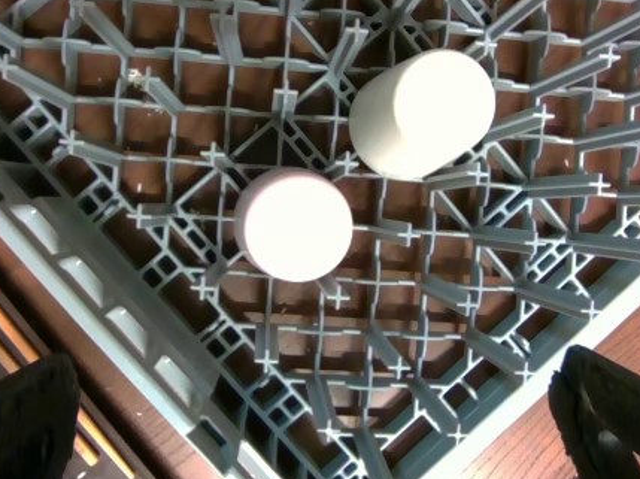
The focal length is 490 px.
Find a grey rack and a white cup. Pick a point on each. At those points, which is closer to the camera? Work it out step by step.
Grey rack: at (575, 233), depth ≈ 35.6 cm
White cup: at (422, 108), depth ≈ 25.8 cm
Compare the depths: 25.8 < 35.6
Answer: white cup
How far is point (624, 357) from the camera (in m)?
0.38
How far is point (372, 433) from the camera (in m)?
0.36
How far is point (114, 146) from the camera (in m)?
0.34
